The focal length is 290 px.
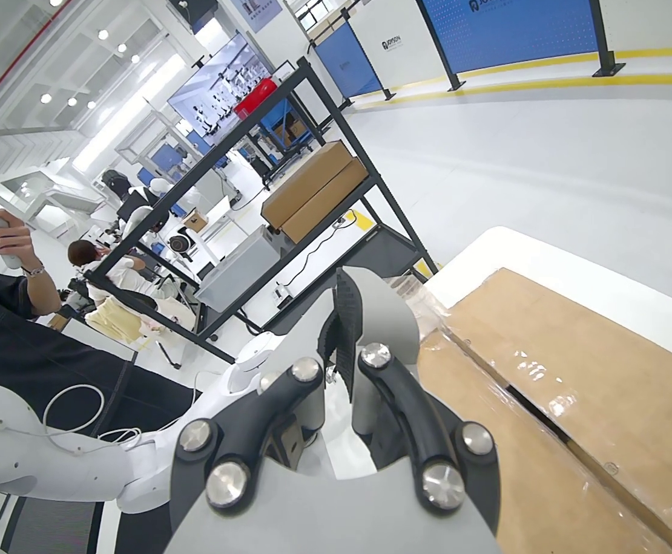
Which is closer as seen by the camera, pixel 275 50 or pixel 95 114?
pixel 275 50

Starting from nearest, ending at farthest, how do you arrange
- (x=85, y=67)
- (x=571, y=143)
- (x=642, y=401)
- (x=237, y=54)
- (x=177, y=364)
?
(x=642, y=401) → (x=571, y=143) → (x=177, y=364) → (x=237, y=54) → (x=85, y=67)

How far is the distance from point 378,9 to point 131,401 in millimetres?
2871

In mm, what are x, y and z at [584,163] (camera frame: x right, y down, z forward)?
(1046, -474, 1118)

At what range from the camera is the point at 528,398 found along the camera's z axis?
269 mm

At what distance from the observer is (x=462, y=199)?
1391mm

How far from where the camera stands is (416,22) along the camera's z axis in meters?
1.969

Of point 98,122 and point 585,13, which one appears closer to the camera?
point 585,13

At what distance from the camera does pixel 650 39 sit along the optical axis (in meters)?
1.127

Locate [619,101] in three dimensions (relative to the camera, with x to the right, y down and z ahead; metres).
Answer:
(1.360, -0.844, 1.213)

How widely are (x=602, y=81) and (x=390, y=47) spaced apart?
162.1 cm

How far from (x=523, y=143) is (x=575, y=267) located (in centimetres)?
130.4

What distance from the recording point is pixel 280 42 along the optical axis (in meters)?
2.835

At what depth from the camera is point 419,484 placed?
0.189 feet

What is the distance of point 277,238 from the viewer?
868mm

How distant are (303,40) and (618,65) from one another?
2731 mm

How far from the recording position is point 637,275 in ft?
2.592

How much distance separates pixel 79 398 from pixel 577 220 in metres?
1.589

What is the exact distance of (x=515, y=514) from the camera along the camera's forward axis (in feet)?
0.763

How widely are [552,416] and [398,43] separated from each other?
2826 mm

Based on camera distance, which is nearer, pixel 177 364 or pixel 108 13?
pixel 177 364

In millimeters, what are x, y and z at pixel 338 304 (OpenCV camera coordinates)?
(1, 11, 111)

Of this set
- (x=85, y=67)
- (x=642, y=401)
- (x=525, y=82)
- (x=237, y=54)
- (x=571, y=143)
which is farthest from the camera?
(x=85, y=67)
